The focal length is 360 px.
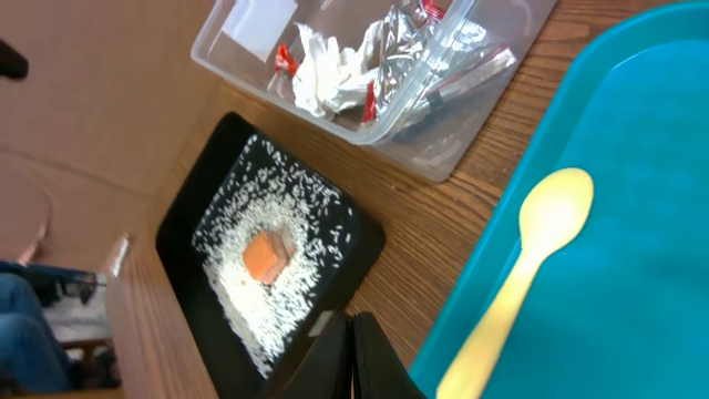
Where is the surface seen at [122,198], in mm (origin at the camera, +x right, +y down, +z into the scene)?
(-353, 1, 550)

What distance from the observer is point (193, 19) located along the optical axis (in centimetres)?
50.8

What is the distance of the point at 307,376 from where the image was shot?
2.37 inches

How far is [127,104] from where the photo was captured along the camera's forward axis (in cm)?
50.3

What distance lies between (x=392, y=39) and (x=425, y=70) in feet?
0.346

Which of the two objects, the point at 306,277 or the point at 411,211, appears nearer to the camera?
the point at 411,211

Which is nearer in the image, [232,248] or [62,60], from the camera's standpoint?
[232,248]

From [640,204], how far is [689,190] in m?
0.020

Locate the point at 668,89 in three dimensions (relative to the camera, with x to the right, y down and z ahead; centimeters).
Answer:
(17.3, -5.9, 19.5)

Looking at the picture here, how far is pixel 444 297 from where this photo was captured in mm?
237

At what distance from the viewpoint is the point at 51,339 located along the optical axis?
1407mm

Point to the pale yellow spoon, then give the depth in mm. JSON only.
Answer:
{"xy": [521, 266], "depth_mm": 206}

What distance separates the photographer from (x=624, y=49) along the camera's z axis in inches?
8.24

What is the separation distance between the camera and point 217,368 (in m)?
0.298

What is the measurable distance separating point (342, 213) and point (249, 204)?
136mm

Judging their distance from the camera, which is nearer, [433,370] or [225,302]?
[433,370]

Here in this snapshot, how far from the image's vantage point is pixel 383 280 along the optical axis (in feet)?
0.882

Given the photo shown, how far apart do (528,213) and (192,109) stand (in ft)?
1.694
